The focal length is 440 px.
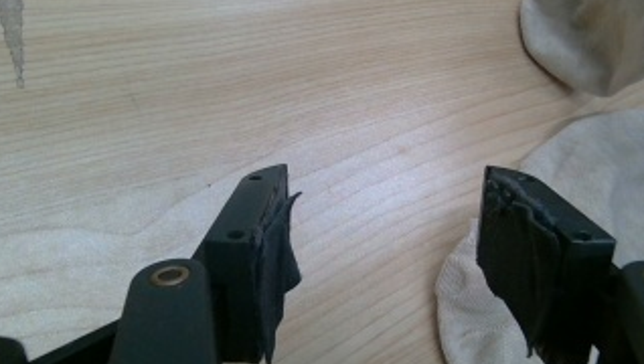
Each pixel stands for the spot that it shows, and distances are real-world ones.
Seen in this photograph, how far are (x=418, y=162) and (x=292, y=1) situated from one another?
0.311 feet

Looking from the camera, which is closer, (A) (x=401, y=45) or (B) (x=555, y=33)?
(A) (x=401, y=45)

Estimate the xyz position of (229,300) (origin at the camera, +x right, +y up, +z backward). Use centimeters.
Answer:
(-1.6, -2.1, -7.7)

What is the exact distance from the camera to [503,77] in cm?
21.8

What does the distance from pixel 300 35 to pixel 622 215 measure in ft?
0.567

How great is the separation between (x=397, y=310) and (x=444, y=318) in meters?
0.017

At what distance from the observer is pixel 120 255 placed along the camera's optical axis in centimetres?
14.9

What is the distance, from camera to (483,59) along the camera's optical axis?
21.9 cm

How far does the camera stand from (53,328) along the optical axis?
0.450 feet

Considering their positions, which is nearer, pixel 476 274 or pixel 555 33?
pixel 476 274

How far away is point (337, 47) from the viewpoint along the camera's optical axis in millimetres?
201

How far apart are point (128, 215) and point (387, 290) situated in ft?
0.317

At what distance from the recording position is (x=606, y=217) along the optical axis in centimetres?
19.8

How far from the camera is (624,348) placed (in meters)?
0.067

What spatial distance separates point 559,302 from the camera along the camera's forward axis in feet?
0.250

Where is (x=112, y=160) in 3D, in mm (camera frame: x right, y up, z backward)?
(-74, 7, -160)

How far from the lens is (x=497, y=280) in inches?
4.08

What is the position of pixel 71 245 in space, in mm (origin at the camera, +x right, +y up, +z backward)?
(-82, -21, -147)

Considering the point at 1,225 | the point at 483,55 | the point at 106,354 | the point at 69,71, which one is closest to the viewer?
the point at 106,354

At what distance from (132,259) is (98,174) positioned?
0.109ft

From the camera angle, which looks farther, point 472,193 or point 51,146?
point 472,193

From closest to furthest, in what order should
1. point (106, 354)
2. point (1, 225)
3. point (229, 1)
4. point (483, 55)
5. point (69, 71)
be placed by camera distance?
point (106, 354) → point (1, 225) → point (69, 71) → point (229, 1) → point (483, 55)

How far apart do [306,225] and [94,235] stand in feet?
0.238
